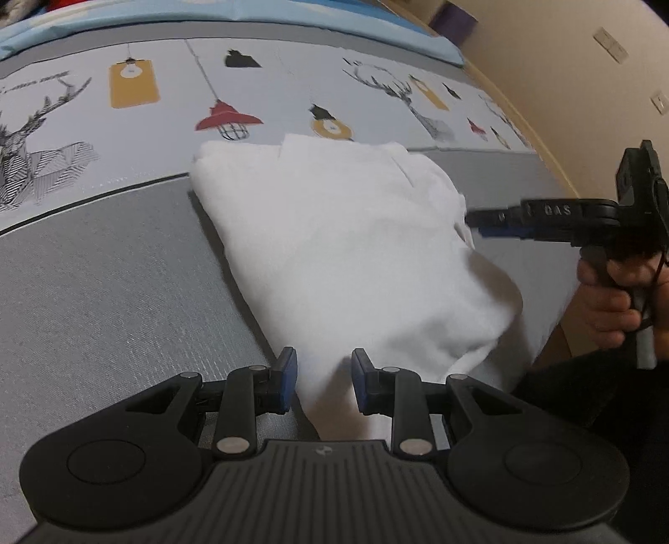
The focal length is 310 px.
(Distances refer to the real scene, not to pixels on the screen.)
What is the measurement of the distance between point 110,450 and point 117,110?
338mm

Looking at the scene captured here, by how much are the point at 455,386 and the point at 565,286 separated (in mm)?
576

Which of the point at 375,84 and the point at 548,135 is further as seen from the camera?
the point at 548,135

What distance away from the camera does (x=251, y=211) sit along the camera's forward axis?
0.20 meters

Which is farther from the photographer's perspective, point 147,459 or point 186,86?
point 186,86

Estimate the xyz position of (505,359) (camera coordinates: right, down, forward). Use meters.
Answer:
(0.208, 0.092, 0.312)

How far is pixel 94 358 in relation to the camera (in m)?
0.15

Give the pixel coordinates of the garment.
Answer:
[351,251]

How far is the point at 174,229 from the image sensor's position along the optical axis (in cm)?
21.7

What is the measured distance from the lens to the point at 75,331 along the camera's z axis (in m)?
0.15

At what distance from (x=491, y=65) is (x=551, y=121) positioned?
410 millimetres

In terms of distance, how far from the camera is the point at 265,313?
18.8 centimetres

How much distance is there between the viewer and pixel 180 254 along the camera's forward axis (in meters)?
0.21

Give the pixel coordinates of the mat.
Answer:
(105,293)

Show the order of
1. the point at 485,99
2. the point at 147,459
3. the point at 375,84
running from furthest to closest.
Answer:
the point at 485,99 > the point at 375,84 > the point at 147,459

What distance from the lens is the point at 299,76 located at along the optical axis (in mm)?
399

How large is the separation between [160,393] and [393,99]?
0.57 meters

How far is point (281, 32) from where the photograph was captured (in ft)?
1.53

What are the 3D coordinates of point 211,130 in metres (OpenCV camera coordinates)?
(-0.119, -0.154, 0.280)
